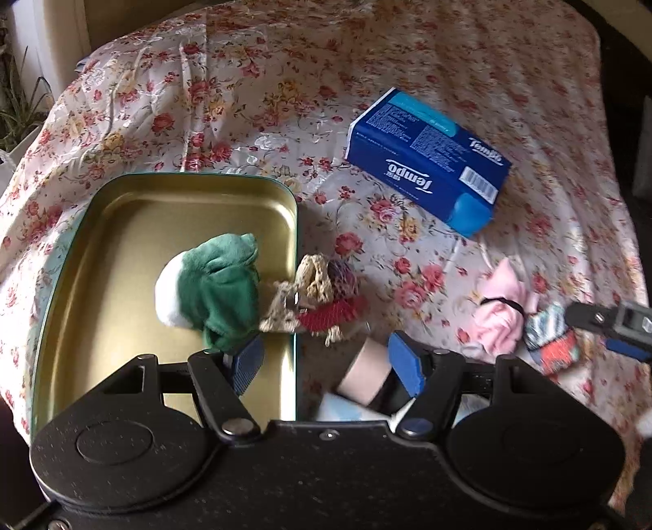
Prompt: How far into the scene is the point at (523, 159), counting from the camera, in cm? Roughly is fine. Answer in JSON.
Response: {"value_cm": 39}

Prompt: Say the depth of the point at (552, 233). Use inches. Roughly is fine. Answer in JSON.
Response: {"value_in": 13}

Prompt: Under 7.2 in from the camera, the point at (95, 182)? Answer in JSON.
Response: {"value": false}

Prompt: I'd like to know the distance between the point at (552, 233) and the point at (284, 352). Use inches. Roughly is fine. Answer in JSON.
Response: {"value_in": 14}

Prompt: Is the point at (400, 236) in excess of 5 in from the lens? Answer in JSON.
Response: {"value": true}

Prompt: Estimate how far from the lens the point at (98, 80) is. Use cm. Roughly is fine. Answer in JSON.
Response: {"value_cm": 23}

